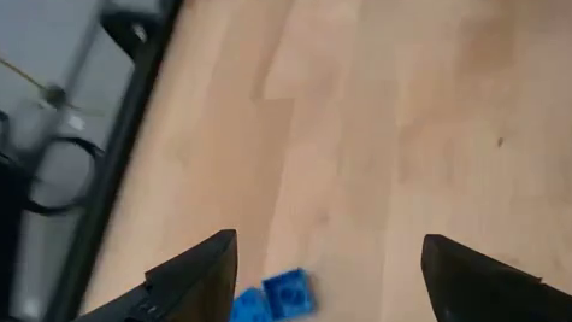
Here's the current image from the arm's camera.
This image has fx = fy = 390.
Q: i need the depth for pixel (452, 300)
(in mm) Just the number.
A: 90
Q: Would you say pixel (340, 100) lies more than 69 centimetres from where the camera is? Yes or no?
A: no
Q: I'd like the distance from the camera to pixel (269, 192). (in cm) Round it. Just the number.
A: 34
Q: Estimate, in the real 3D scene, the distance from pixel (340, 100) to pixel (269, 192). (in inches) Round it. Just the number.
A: 4
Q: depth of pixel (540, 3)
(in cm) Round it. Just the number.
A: 34
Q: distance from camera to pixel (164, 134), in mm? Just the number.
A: 396
